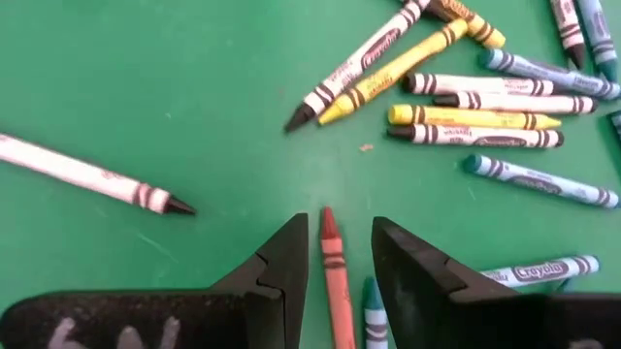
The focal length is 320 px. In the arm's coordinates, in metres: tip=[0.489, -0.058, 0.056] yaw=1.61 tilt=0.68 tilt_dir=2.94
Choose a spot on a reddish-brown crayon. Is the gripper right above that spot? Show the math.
Reddish-brown crayon: pixel (334, 262)
Where the gripper would land: (332, 235)
Gap right in the image ≈ 0.002 m
Gap up in the image ≈ -0.010 m
Image right, in the arm's axes = (cos(yaw), sin(yaw)) = (cos(1.61), sin(1.61)) = (-0.039, 0.999)
Image up, in the arm's axes = (-sin(yaw), cos(yaw)) = (-0.999, -0.039)
Move = gap right * image right + gap up * image up = 0.002 * (-0.039, 0.999) + (-0.010) * (-0.999, -0.039) = (0.010, 0.002) m
New position = tip + move = (0.489, -0.058) + (0.010, 0.002) = (0.499, -0.056) m
Length of the move = sqrt(0.010^2 + 0.002^2) = 0.010 m
Lined up (within 0.02 m)? 0.010 < 0.02, so yes
